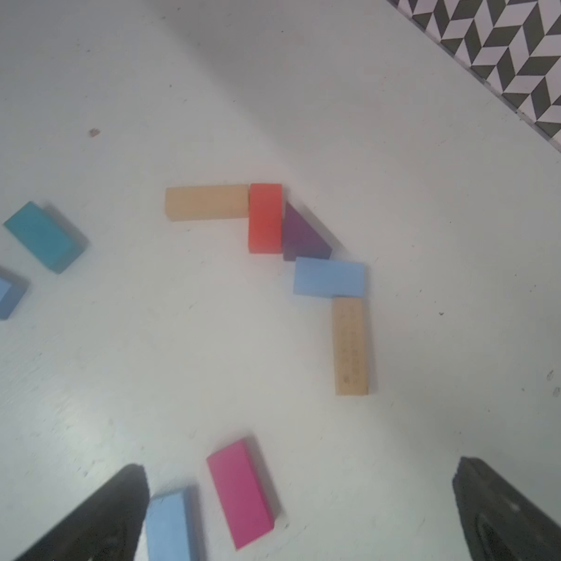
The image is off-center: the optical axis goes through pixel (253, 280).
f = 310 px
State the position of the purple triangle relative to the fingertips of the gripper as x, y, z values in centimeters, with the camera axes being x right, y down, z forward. (2.7, -8.2, 16.1)
